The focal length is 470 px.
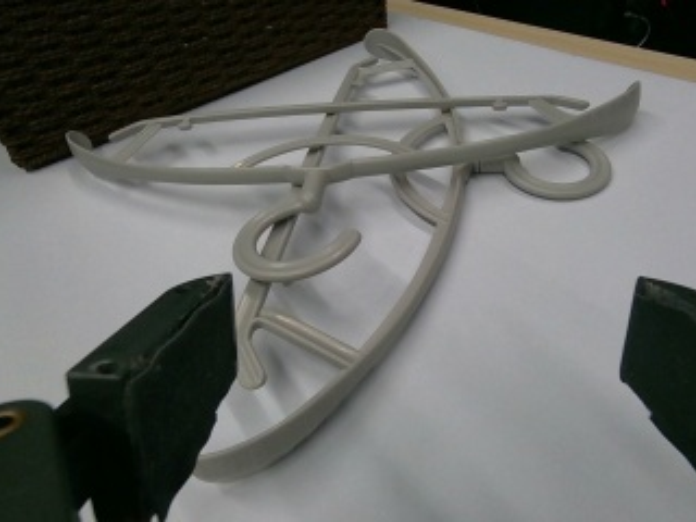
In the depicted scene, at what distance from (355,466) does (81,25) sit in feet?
1.199

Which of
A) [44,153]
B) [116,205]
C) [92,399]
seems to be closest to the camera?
[92,399]

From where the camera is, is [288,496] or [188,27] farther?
[188,27]

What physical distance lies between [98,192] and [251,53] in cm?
18.7

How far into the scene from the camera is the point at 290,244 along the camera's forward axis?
0.274m

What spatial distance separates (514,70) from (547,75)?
2.8 centimetres

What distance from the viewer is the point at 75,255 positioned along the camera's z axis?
0.303m

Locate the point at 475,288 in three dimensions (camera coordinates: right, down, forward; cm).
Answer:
(6.2, 1.3, 22.7)

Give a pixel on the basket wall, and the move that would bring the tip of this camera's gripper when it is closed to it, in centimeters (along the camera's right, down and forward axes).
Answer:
[140,55], offset (-18.2, -17.1, 27.7)

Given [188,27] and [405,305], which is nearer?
[405,305]

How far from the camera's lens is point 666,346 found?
7.9 cm

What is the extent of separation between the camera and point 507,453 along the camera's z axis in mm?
168

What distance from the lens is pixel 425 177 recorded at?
0.300 m

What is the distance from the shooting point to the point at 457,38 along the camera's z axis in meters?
0.468

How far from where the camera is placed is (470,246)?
0.248 meters

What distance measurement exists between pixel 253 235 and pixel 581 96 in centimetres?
27.2

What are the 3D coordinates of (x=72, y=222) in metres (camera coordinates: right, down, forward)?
(-0.184, -0.025, 0.329)

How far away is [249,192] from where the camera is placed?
0.322 meters
